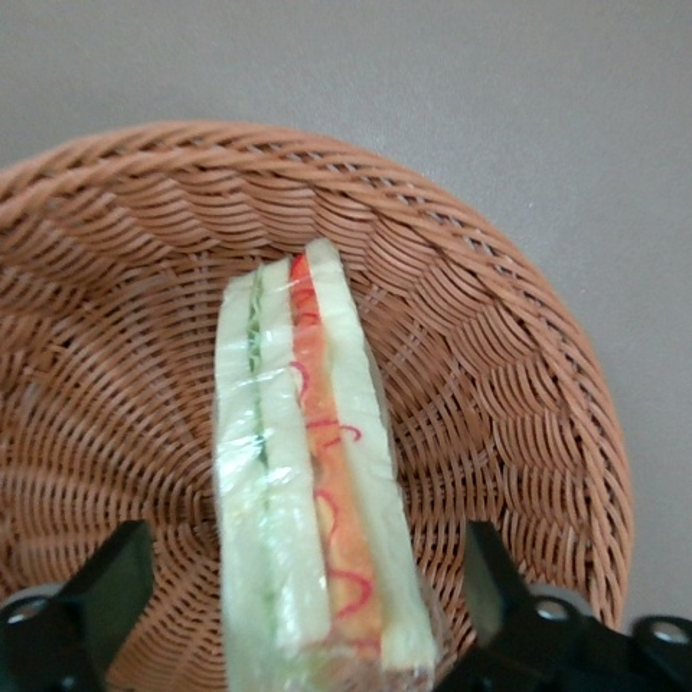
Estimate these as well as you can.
The left-right offset of the basket at <54, 306> with respect to the end effector is 0.104 meters left.
The estimated depth of the basket at <54, 306> from the camera is 0.216 meters.
Seen from the wrist camera, the basket at <54, 306> sits off the gripper axis vertically, at 0.061 meters up.
